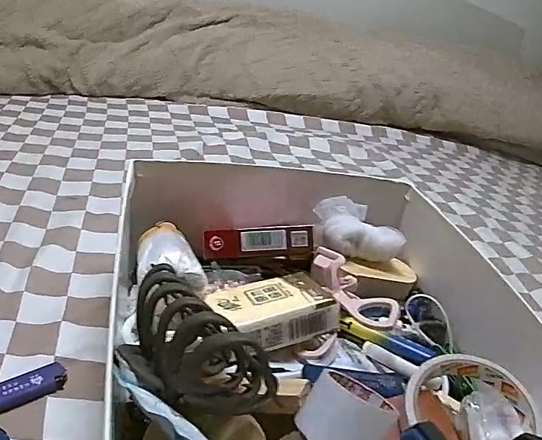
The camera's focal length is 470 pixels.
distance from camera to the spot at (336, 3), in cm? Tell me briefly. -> It's 121.7 centimeters away.
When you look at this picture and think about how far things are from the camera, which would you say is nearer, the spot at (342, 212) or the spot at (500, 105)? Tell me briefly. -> The nearer one is the spot at (342, 212).
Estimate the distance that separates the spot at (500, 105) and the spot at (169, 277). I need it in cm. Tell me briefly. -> Close to 110.3 centimeters.
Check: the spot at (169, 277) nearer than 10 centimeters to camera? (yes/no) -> no
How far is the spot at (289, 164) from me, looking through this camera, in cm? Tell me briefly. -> I'd say 73.5 centimeters.
